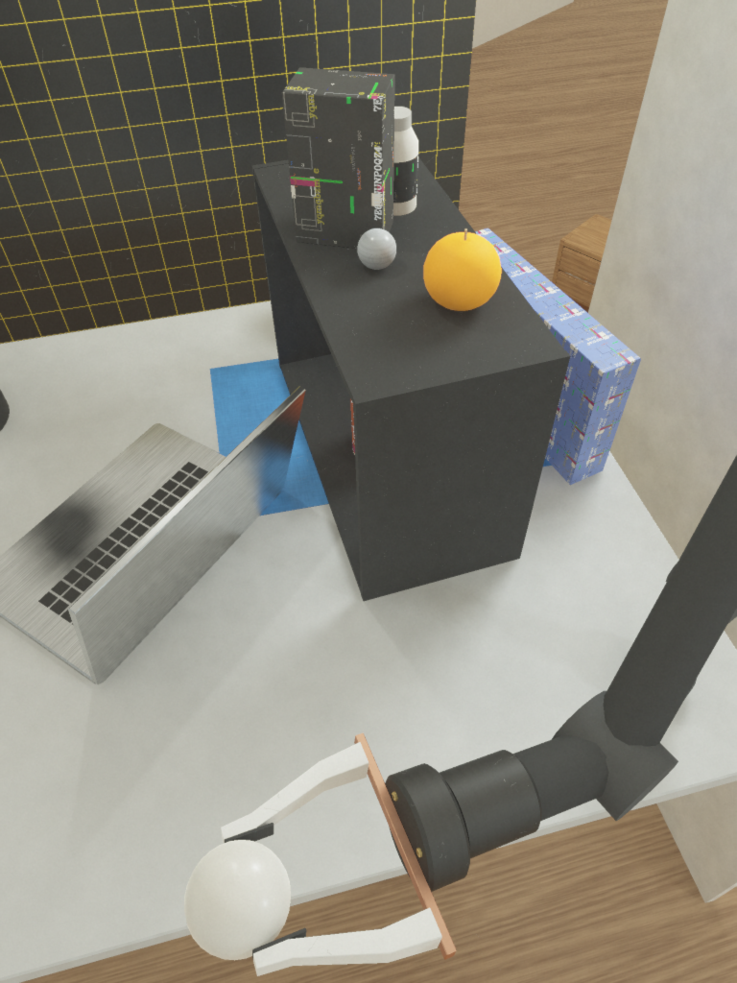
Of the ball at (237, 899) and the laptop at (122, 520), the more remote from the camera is the laptop.
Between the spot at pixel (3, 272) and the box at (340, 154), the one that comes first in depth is the box at (340, 154).
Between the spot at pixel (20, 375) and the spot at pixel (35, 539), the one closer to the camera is the spot at pixel (35, 539).
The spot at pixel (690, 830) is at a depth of 1492 mm.
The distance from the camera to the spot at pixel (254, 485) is 862 mm.
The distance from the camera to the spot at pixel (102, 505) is 961 mm.
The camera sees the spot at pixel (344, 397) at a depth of 1092 mm.
